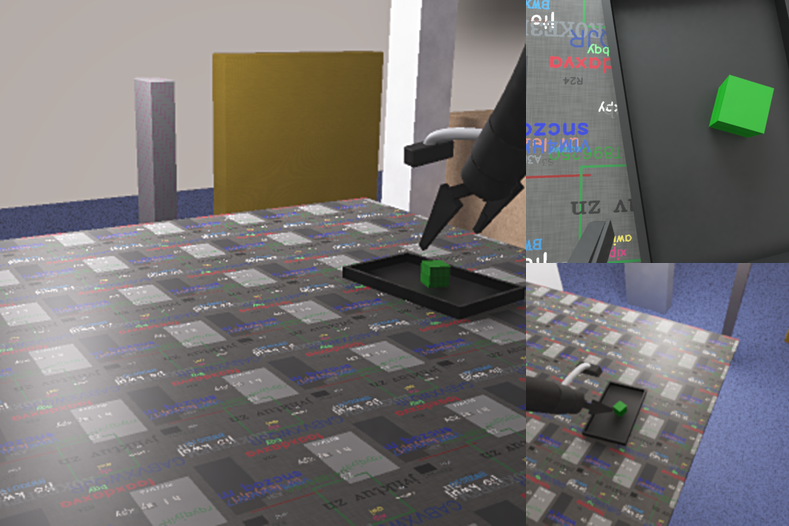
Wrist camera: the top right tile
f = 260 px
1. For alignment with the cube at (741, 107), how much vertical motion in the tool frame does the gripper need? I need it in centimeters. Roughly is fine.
Moving 1 cm up aligns it.
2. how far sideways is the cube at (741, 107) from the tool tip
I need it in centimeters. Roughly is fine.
Around 2 cm to the right.
